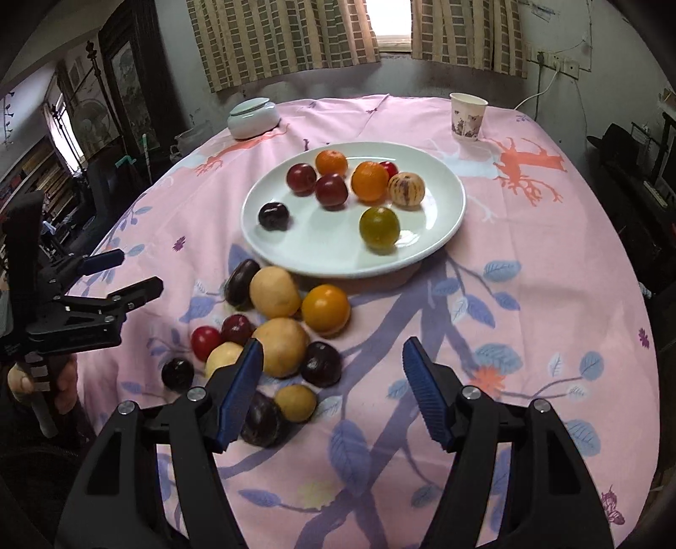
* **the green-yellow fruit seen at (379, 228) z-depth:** 9 in.
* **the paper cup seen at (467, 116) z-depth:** 14 in.
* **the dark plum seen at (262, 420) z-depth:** 6 in.
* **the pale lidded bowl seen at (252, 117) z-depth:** 20 in.
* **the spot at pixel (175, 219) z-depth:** 15 in.
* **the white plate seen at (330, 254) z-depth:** 10 in.
